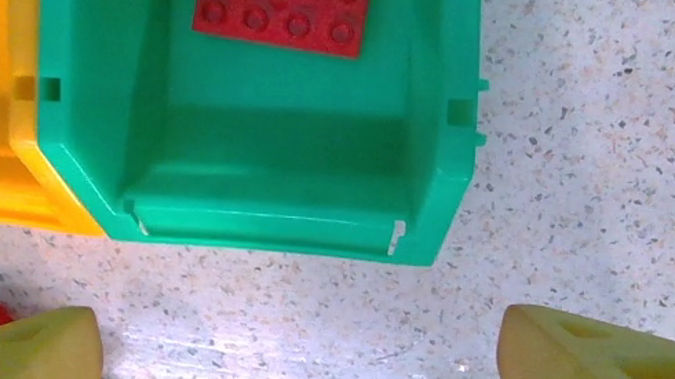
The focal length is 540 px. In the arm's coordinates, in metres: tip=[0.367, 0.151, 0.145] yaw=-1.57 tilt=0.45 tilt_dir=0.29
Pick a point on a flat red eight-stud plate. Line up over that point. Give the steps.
Flat red eight-stud plate: pixel (281, 2)
Spot straight below the gripper: (334, 228)
Gap right in the image ~ -0.020 m
Gap up in the image ~ 0.080 m
Image right, in the arm's axes = (cos(yaw), sin(yaw)) = (cos(-1.57), sin(-1.57)) = (0.001, -1.000)
Image up, in the arm's axes = (-sin(yaw), cos(yaw)) = (1.000, 0.001)
Move = gap right * image right + gap up * image up = -0.020 * (0.001, -1.000) + 0.080 * (1.000, 0.001) = (0.080, 0.020) m
New position = tip + move = (0.367, 0.151) + (0.080, 0.020) = (0.447, 0.171) m
Length of the move = sqrt(0.080**2 + 0.020**2) = 0.082 m
Lined up to begin with (within 0.02 m)? 0.082 >= 0.02, so no
